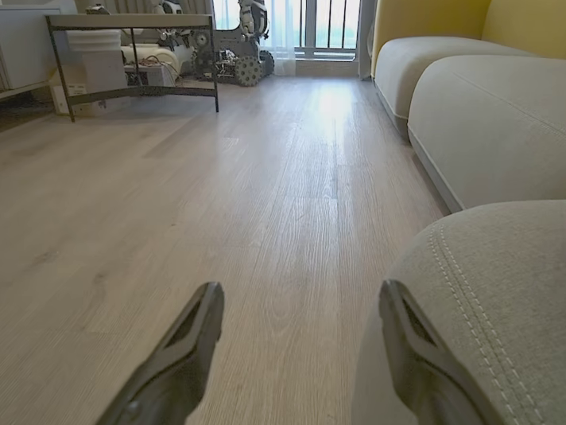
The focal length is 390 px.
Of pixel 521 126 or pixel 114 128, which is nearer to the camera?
pixel 521 126

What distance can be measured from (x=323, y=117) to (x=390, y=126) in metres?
0.368

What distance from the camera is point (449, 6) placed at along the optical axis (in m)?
2.370

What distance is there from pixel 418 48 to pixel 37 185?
1.515m

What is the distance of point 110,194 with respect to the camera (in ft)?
3.977

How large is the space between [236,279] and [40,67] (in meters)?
1.849

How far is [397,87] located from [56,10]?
1.777m

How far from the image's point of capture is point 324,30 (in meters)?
3.623

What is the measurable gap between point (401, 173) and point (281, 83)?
6.616 feet

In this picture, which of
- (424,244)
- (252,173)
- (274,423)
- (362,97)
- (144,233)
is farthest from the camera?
(362,97)

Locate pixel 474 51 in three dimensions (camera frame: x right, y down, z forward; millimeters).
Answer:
(720, -607, 1480)

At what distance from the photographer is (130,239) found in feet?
3.163

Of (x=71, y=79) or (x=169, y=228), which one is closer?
(x=169, y=228)

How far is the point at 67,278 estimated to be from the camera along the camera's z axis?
2.703 feet

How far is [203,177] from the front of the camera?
52.36 inches

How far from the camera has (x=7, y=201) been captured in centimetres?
117.8

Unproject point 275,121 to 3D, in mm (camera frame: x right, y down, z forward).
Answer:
(-38, -455, 2007)

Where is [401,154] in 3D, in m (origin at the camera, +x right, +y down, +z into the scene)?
(0.450, -0.219, 1.504)

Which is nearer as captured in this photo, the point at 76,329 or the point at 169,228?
the point at 76,329

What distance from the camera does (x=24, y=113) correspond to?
2234 millimetres

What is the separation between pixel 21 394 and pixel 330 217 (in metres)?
0.743

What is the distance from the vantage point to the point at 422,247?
0.974 ft

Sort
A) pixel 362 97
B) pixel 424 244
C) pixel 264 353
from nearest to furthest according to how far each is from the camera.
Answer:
pixel 424 244, pixel 264 353, pixel 362 97
